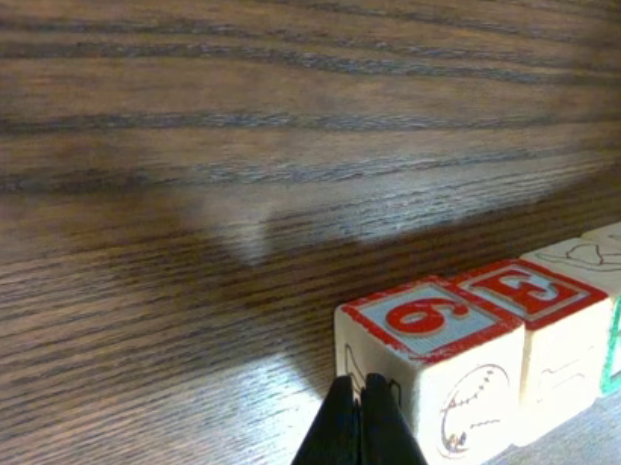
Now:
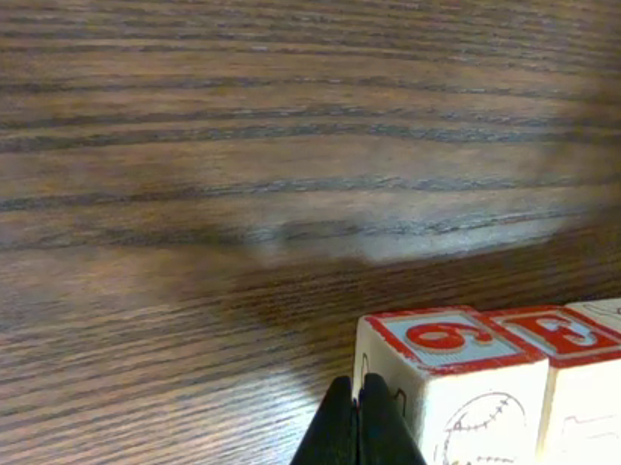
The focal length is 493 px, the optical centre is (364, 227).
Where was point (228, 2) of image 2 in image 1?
out of view
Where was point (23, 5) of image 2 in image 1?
out of view
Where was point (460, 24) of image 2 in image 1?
out of view
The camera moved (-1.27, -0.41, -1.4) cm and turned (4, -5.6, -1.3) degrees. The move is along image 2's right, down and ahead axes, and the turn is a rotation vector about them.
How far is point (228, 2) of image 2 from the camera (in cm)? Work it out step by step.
In image 1: out of view, so can't triangulate
Estimated depth ≈ 8.5 cm
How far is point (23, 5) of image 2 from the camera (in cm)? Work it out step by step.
In image 1: out of view, so can't triangulate
Estimated depth ≈ 7.2 cm
